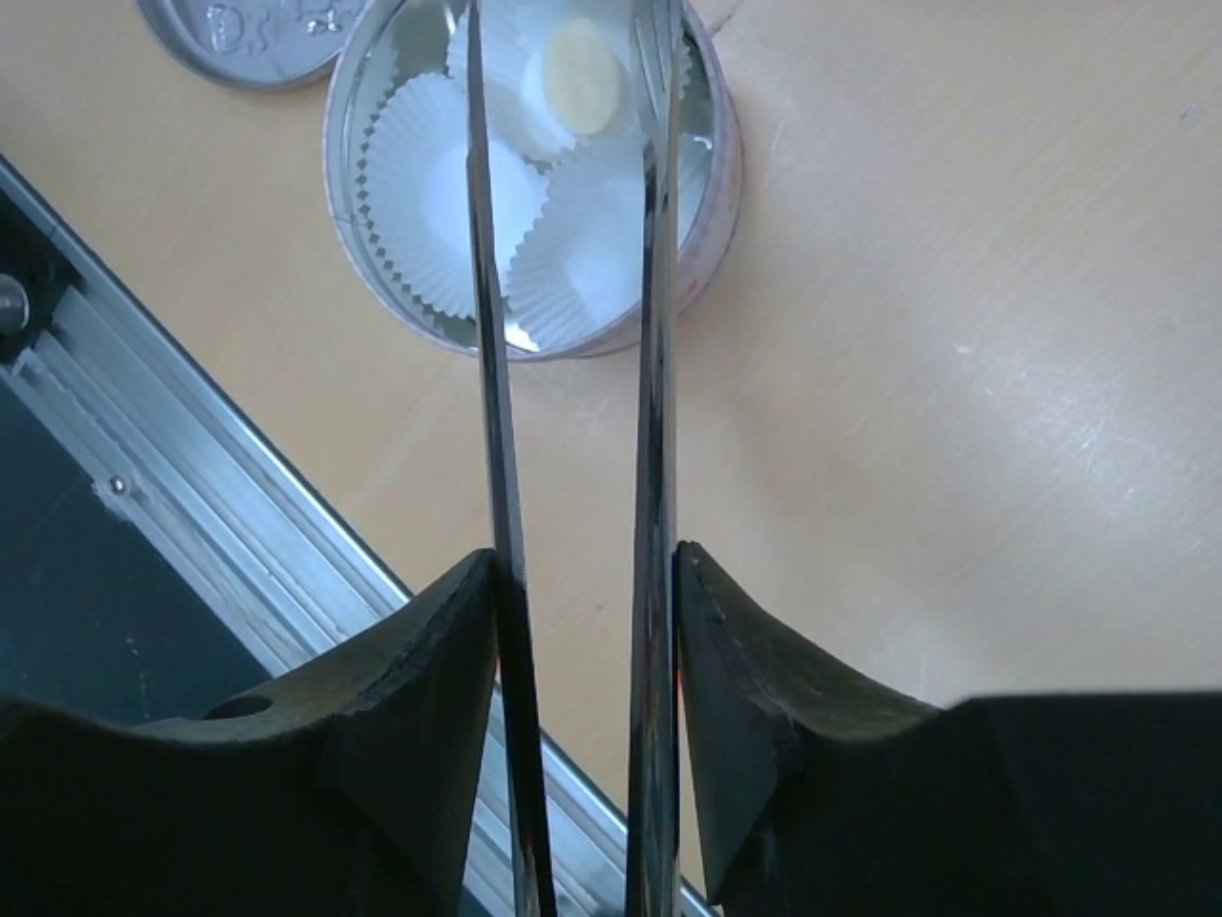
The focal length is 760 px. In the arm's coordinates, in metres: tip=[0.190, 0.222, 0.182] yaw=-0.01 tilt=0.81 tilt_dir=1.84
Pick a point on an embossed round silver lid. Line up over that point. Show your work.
Embossed round silver lid: at (239, 42)
Spot straight below the gripper: (713, 470)
Gap right in the image ≈ -0.201 m
Gap up in the image ≈ 0.183 m
Image right, in the arm's axes = (cos(yaw), sin(yaw)) = (cos(-0.01), sin(-0.01)) = (1.000, -0.010)
Image up, in the arm's axes = (-sin(yaw), cos(yaw)) = (0.010, 1.000)
Move = gap right * image right + gap up * image up = -0.201 * (1.000, -0.010) + 0.183 * (0.010, 1.000) = (-0.199, 0.185) m
Goal = tip + move = (0.190, 0.222) + (-0.199, 0.185) = (-0.009, 0.407) m
Distance to move = sqrt((-0.199)^2 + 0.185^2) = 0.272 m
Lined up already (within 0.02 m)? 0.272 >= 0.02, so no
